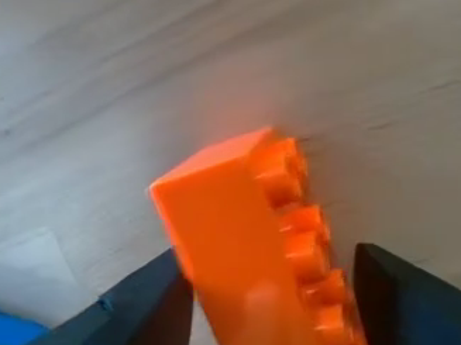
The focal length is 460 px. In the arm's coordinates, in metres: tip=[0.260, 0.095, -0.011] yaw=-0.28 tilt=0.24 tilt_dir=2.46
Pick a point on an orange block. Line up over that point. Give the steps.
Orange block: pixel (267, 268)
Where the gripper would land: (283, 266)
Gap right in the image ≈ 0.001 m
Gap up in the image ≈ 0.011 m
Image right, in the arm's axes = (cos(yaw), sin(yaw)) = (cos(-0.28), sin(-0.28)) = (0.961, -0.276)
Image up, in the arm's axes = (-sin(yaw), cos(yaw)) = (0.276, 0.961)
Move = gap right × image right + gap up × image up = 0.001 × (0.961, -0.276) + 0.011 × (0.276, 0.961) = (0.004, 0.010) m
New position = tip + move = (0.260, 0.095) + (0.004, 0.010) = (0.264, 0.105) m
Length of the move = √(0.004² + 0.010²) = 0.011 m
Lined up already (within 0.02 m)? 0.011 < 0.02, so yes
